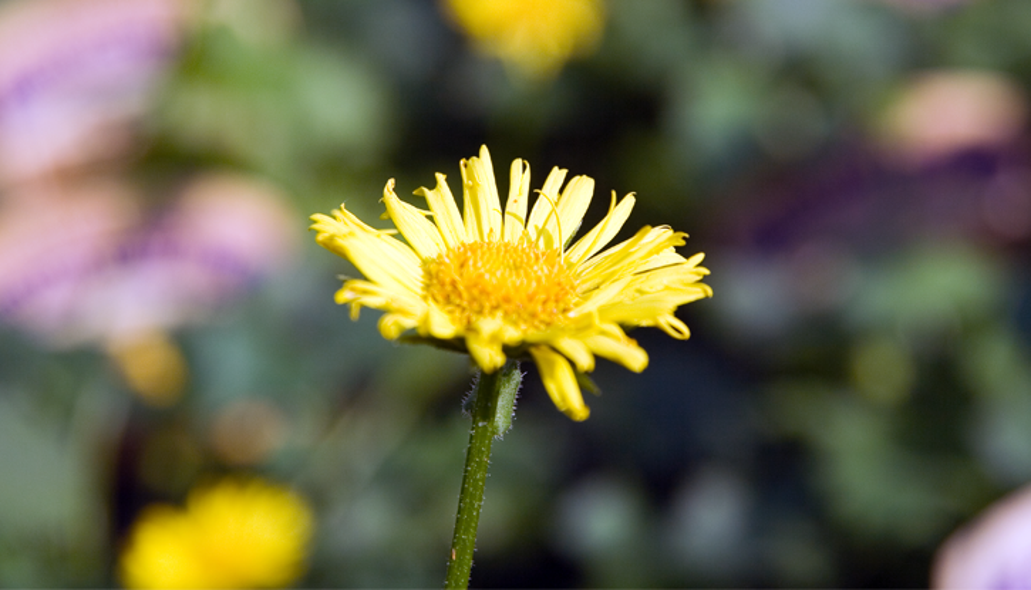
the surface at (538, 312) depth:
6.2 in
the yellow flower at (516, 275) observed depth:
6.4 in
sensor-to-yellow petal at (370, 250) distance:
6.0 in
